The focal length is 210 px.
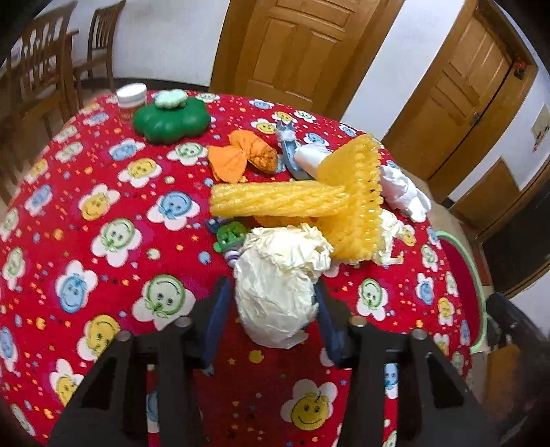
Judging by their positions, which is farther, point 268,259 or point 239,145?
point 239,145

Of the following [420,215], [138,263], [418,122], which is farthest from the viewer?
[418,122]

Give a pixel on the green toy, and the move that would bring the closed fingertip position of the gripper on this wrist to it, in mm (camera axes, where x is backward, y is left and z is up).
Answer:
[229, 235], offset (-6, 28, 30)

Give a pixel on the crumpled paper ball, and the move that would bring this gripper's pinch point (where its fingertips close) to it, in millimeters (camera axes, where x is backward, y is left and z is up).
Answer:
(276,291), offset (39, -2, 6)

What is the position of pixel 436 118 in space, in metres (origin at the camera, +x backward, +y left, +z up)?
(-1.230, -1.407, 0.934)

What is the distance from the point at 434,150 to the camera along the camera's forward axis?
4.822 feet

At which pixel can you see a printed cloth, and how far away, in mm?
[113, 240], 121 mm

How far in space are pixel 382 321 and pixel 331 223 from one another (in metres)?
0.104

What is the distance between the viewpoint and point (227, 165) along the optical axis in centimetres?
17.9

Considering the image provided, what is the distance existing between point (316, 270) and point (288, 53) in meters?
1.652

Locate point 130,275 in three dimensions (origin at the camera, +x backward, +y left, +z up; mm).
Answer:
(-114, 94, -32)

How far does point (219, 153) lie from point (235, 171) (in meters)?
0.026

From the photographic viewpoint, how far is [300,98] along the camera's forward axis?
55.77 inches

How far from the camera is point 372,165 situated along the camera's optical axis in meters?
0.115

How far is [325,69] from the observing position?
1188 mm

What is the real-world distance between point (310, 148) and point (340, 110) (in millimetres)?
1369

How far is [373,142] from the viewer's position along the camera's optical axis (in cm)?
11.7

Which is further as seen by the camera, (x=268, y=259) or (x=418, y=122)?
(x=418, y=122)

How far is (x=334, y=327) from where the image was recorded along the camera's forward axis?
0.244 ft

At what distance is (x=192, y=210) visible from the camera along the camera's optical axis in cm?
15.7

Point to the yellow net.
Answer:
(286, 199)
